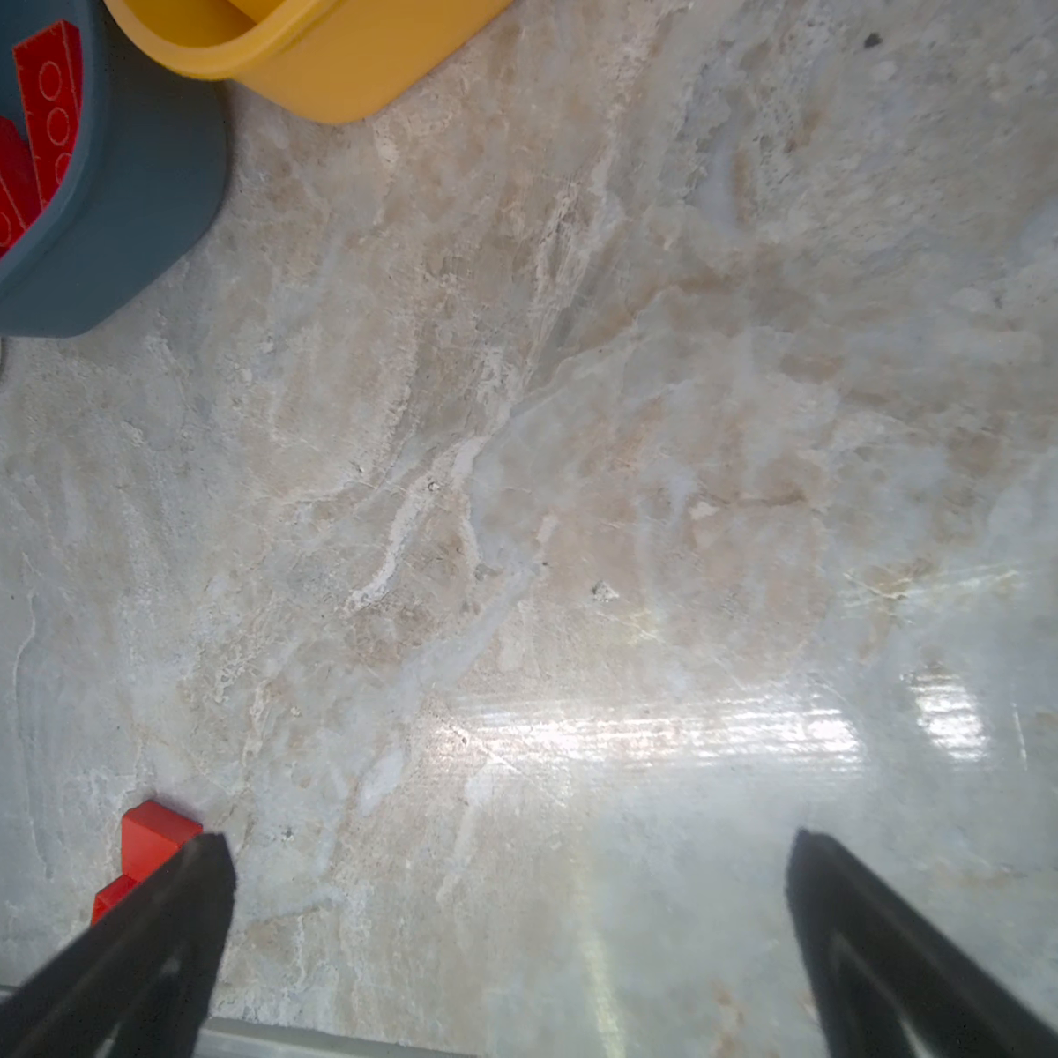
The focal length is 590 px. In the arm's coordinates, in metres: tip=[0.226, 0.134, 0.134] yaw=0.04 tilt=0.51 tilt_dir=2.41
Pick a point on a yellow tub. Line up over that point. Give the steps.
Yellow tub: pixel (329, 56)
Where the gripper would land: (637, 641)
Error right in the picture ~ -0.083 m
Error up in the picture ~ 0.167 m
Picture right, in the arm's axes = (cos(yaw), sin(yaw)) = (cos(0.04), sin(0.04)) = (0.999, 0.040)
Picture up, in the arm's axes = (-sin(yaw), cos(yaw)) = (-0.040, 0.999)
Move = error right * picture right + error up * picture up = -0.083 * (0.999, 0.040) + 0.167 * (-0.040, 0.999) = (-0.090, 0.164) m
Goal = tip + move = (0.226, 0.134) + (-0.090, 0.164) = (0.136, 0.298) m
Length of the move = sqrt((-0.090)**2 + 0.164**2) = 0.187 m
Lined up already (within 0.02 m)? 0.187 >= 0.02, so no
